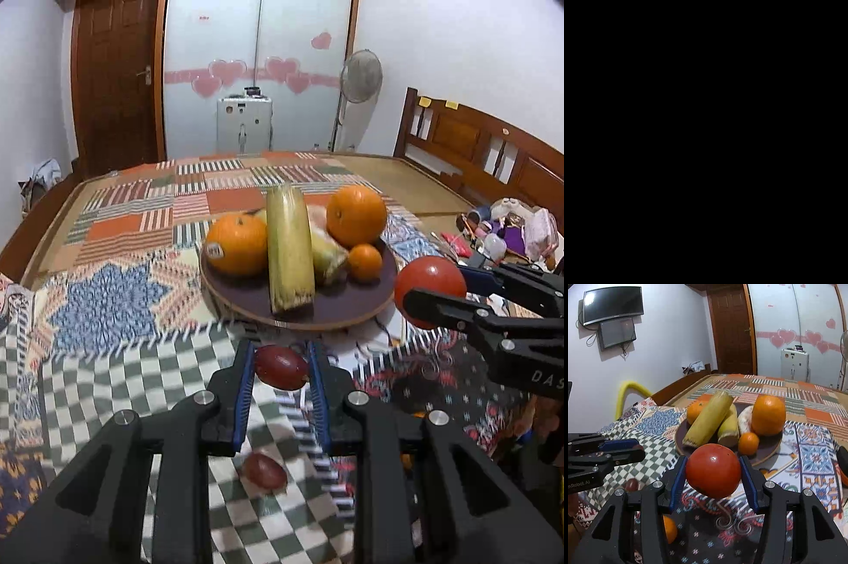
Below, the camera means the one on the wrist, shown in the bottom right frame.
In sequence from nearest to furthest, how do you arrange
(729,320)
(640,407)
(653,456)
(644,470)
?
1. (644,470)
2. (653,456)
3. (640,407)
4. (729,320)

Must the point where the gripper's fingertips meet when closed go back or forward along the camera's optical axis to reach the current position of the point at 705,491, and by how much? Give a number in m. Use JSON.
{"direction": "back", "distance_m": 0.038}

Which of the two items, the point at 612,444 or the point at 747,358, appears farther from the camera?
the point at 747,358

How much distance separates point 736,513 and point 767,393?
0.847 meters

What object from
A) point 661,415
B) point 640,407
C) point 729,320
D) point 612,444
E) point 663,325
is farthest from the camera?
point 729,320

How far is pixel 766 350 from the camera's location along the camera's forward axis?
5.378 feet

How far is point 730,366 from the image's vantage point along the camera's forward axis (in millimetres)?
2638

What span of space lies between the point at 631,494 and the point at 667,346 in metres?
1.895

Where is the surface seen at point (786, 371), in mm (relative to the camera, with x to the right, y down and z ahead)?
(982, -671, 1374)

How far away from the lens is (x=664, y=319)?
4.349ft

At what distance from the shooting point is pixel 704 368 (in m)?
1.956

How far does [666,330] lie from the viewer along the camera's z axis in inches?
56.04

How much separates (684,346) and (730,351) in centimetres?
106.7

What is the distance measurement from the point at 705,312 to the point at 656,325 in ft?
4.920

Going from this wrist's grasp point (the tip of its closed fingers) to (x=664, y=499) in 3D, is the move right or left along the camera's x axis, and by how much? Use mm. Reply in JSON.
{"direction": "left", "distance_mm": 31}

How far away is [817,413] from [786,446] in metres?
0.603

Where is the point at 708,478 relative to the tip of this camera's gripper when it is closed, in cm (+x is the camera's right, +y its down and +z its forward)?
(-0.5, -0.1, -3.9)

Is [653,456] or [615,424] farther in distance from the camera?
[615,424]

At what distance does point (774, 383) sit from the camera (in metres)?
0.979

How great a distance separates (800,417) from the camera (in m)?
0.563

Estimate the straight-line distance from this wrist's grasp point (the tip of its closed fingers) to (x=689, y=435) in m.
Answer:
0.083

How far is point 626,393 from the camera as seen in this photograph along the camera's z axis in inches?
46.06

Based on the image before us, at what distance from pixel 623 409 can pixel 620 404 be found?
7.5cm

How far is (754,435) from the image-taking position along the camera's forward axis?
0.180m

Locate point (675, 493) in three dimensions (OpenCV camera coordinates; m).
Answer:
(-0.020, 0.043, 0.074)

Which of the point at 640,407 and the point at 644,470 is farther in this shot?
the point at 640,407

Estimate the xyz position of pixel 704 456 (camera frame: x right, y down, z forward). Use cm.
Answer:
(-0.2, 2.4, 9.9)
